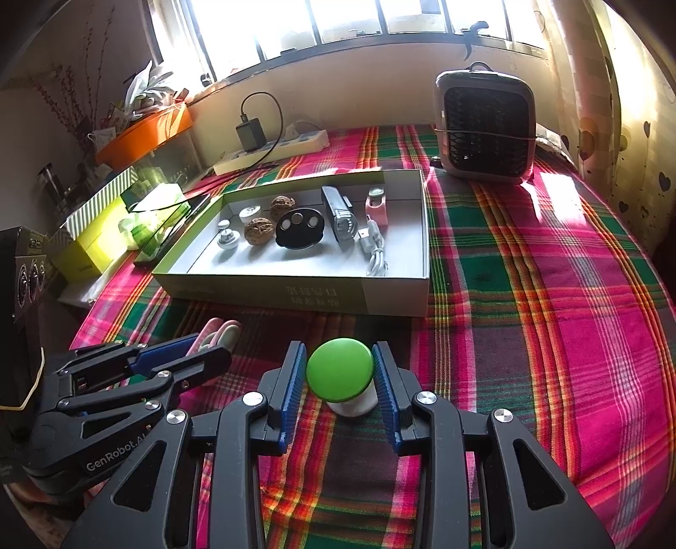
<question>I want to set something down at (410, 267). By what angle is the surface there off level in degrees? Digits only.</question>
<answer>1</answer>
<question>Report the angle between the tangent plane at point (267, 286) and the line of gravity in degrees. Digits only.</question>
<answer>2</answer>
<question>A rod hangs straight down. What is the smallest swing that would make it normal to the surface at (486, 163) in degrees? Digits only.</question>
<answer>89</answer>
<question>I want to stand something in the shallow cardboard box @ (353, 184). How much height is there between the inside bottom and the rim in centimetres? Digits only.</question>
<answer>4</answer>
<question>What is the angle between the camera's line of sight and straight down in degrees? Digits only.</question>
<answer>46</answer>
